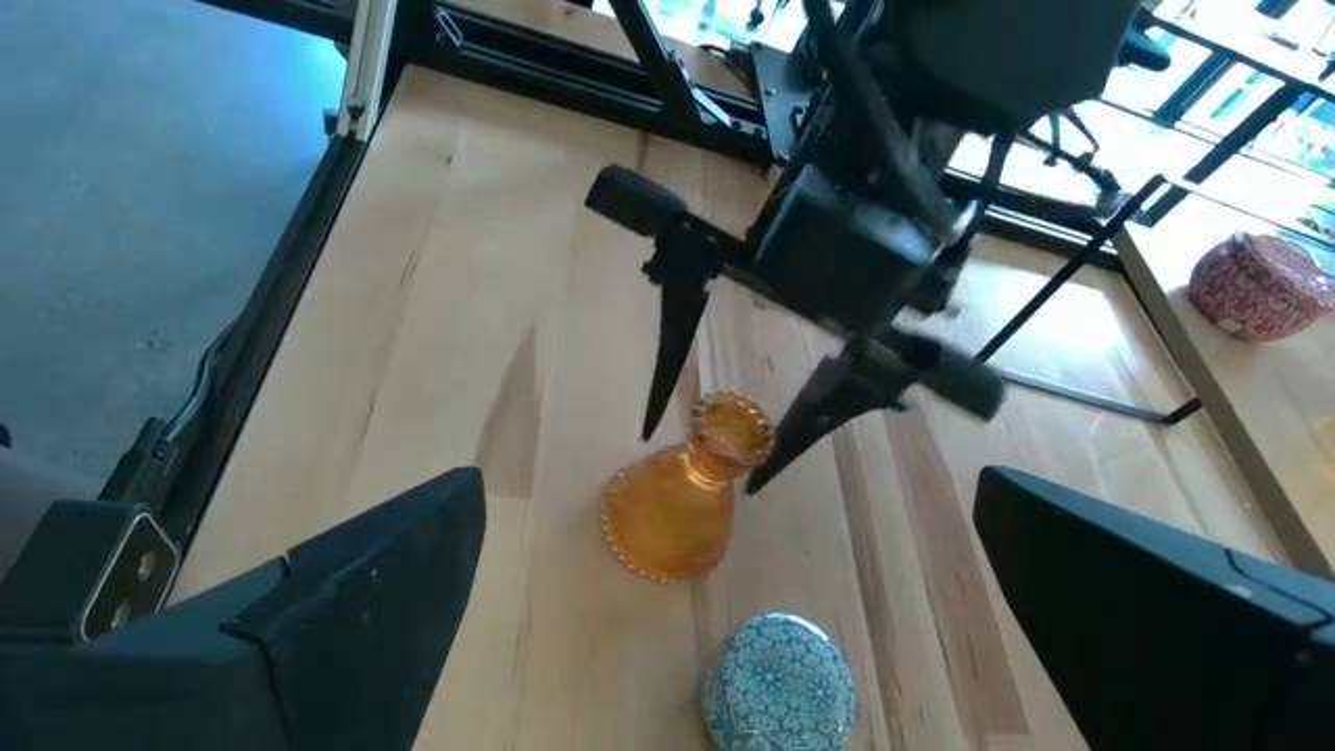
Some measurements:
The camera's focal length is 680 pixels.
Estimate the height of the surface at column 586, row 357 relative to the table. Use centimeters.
approx. 0.0 centimetres
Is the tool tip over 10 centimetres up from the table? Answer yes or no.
yes
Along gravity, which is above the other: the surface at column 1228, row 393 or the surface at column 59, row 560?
the surface at column 1228, row 393
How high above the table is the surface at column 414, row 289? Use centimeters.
approx. 0.0 centimetres
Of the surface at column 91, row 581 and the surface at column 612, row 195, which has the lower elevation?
the surface at column 91, row 581
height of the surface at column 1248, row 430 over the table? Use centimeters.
approx. 14.6 centimetres
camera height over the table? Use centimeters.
approx. 30.9 centimetres
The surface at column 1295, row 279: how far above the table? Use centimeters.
approx. 18.6 centimetres
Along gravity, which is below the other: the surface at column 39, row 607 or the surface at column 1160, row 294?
the surface at column 39, row 607
